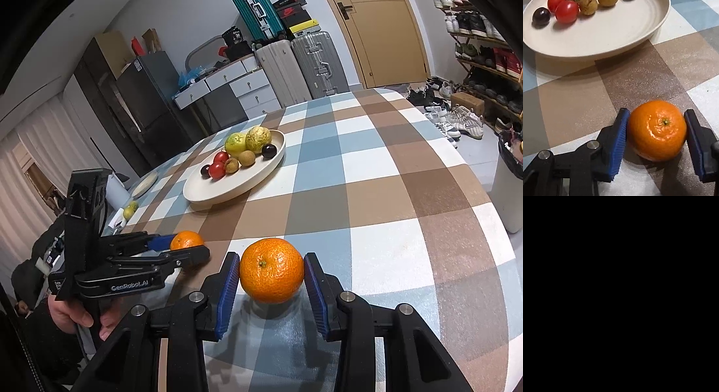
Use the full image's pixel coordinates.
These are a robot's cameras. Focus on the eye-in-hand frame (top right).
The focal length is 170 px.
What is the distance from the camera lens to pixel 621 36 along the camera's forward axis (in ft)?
0.697

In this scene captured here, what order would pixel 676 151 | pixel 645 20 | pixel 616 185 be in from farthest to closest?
pixel 645 20 → pixel 616 185 → pixel 676 151

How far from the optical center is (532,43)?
8.25 inches

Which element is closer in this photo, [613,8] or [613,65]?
[613,65]

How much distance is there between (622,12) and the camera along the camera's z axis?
9.45 inches

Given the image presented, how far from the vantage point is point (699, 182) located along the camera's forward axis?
134mm

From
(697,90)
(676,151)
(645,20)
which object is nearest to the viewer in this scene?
(676,151)

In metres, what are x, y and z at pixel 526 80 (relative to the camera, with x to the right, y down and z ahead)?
(-0.128, -0.017, 0.198)

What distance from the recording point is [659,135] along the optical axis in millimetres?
104

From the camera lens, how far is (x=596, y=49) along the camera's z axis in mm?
206

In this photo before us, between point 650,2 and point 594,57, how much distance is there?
0.158m

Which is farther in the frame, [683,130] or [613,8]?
[613,8]

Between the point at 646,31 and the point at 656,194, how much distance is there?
19.6 cm

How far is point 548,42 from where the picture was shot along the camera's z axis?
215 mm

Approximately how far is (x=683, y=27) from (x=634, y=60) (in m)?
0.102

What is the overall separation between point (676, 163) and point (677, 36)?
172 millimetres

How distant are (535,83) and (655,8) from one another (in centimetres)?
21.3

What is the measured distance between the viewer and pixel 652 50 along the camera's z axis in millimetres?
209

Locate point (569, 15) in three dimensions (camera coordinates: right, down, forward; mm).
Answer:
(-81, -115, 216)

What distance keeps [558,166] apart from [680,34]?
227 mm

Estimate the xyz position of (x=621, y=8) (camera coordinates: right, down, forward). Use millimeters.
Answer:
(-5, -143, 245)

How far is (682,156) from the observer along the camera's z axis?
148 mm
